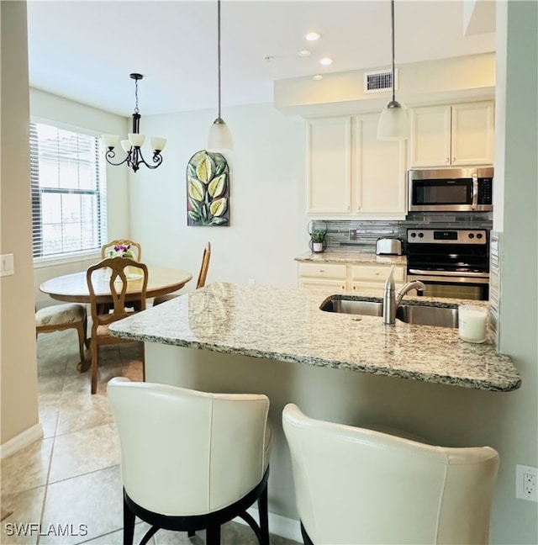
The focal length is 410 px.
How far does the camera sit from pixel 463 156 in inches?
147

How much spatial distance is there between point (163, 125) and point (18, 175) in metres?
3.50

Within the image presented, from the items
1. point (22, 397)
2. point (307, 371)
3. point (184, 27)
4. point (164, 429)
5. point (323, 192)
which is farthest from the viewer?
point (323, 192)

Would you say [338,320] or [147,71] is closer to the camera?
[338,320]

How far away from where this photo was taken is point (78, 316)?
11.8 ft

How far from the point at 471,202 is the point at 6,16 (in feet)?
12.0

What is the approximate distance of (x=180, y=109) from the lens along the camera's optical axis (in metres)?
5.34

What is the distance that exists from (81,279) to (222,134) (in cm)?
236

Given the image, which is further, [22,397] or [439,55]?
[439,55]

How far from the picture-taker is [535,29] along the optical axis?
1.33 m

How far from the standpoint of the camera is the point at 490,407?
4.70 feet

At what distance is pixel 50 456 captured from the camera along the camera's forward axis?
93.2 inches

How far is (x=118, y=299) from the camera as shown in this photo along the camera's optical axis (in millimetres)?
3262

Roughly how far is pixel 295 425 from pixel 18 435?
2137 mm

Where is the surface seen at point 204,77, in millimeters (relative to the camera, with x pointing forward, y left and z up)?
(4008, 628, 1901)

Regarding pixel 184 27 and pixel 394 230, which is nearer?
pixel 184 27

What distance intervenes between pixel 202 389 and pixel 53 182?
3887 mm

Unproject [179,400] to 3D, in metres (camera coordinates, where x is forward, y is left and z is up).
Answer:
(1.22, 0.27, -0.38)

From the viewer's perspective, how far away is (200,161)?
537cm

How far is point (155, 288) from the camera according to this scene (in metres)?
3.57

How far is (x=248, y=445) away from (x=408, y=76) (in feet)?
11.5

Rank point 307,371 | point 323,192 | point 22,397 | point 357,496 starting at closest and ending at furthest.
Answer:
point 357,496, point 307,371, point 22,397, point 323,192

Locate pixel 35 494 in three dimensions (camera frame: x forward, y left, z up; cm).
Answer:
(205, 116, -111)
